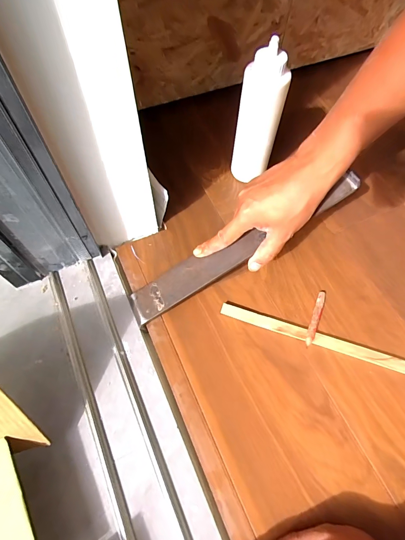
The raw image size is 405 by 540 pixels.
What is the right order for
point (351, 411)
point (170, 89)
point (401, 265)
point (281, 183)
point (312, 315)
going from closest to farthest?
point (281, 183)
point (351, 411)
point (312, 315)
point (401, 265)
point (170, 89)

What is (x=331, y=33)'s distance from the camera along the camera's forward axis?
64.3cm

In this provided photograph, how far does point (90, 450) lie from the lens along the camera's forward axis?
1.179ft

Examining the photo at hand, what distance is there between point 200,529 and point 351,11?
897 mm

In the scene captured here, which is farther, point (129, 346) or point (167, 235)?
point (167, 235)

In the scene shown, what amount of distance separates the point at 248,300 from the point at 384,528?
288mm

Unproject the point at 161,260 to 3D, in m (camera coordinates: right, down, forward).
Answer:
(-0.062, -0.015, 0.473)

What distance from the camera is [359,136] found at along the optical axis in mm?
318

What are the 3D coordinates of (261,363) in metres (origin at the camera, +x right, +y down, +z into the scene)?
(0.077, 0.122, 0.407)

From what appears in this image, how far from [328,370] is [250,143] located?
0.358 meters

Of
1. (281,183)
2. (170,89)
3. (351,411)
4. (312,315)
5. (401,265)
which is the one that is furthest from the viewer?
(170,89)

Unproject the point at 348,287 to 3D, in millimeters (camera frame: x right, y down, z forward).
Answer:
(216, 26, 458)

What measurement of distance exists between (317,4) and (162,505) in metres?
0.832

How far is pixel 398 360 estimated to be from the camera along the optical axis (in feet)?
1.327

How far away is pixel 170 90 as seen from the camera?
0.593m

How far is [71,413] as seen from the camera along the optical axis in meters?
0.372

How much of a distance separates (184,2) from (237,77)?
18.0 centimetres

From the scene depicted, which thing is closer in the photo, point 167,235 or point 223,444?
point 223,444

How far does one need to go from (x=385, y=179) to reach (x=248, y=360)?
16.26 inches

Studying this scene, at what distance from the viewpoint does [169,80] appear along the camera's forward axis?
22.71 inches

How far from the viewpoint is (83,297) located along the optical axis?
43.7cm

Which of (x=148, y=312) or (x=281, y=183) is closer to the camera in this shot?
(x=281, y=183)

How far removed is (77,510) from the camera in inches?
13.17
